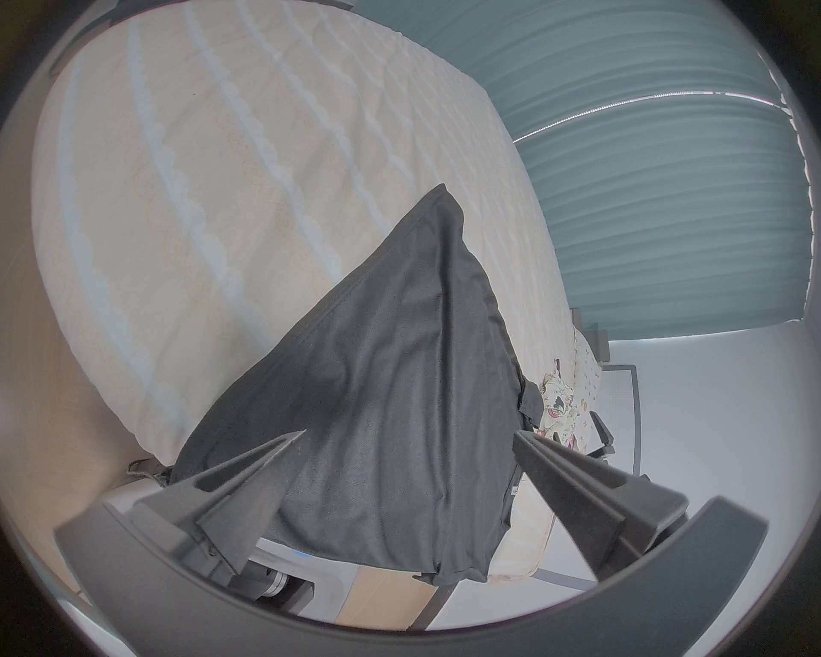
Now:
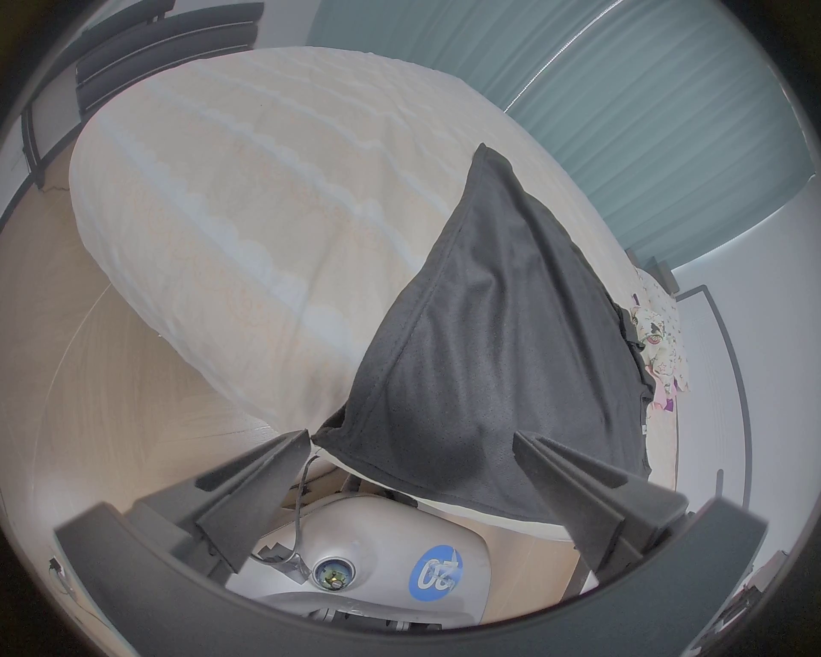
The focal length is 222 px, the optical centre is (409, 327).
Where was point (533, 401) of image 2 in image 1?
[353, 483]
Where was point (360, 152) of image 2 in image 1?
[262, 186]
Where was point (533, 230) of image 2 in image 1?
[444, 303]
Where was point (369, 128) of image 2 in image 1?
[298, 144]
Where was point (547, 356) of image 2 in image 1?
[388, 444]
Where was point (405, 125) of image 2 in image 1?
[352, 144]
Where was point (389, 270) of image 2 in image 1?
[232, 355]
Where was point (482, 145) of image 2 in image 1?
[441, 187]
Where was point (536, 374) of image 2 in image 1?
[365, 460]
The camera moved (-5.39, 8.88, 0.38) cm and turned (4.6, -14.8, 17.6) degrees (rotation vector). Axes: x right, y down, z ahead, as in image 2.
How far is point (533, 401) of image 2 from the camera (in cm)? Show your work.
In image 1: (353, 483)
Lens distortion: too large to triangulate
Depth by eye ≈ 14.4 cm
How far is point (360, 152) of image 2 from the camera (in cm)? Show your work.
In image 1: (262, 186)
Lens distortion: too large to triangulate
Depth by eye ≈ 15.7 cm
